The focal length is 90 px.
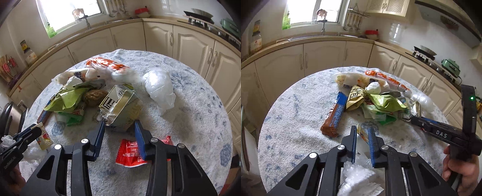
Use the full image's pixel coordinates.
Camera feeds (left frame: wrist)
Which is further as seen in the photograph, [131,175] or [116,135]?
[116,135]

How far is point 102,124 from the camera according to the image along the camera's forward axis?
0.10 metres

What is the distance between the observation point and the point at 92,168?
9.5cm

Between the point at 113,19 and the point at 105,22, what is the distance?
14.1cm

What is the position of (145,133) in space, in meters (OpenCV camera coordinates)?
(0.028, 0.035, 0.088)

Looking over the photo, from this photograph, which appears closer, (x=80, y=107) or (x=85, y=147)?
(x=85, y=147)

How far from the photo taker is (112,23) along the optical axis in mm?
664

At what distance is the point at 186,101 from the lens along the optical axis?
125 mm

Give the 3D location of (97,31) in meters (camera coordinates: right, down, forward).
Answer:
(-0.192, -0.614, 0.658)

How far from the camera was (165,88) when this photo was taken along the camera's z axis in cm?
9.6

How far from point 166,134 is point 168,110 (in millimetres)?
38

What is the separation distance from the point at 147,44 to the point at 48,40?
1.31m

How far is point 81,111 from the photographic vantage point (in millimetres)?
148

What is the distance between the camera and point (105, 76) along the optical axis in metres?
0.17

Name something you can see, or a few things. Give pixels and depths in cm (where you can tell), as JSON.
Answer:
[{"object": "red wrapper", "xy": [131, 152], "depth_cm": 9.7}, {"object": "clear bag", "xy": [159, 90]}, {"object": "crushed carton", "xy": [120, 105], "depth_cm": 11.0}]

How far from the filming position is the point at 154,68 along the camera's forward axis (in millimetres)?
197

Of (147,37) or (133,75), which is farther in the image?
(147,37)

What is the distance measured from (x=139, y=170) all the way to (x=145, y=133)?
50mm
